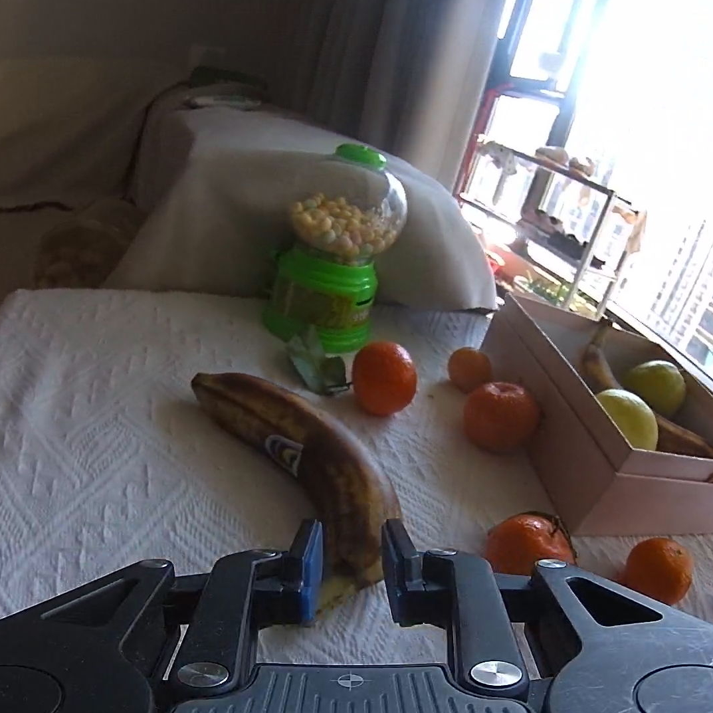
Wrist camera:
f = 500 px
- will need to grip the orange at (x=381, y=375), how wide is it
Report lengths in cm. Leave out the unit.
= 4.0
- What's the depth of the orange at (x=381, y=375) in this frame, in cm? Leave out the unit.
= 29.5
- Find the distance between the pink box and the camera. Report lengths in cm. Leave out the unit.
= 24.5
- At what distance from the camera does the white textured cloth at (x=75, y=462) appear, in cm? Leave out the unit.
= 21.5
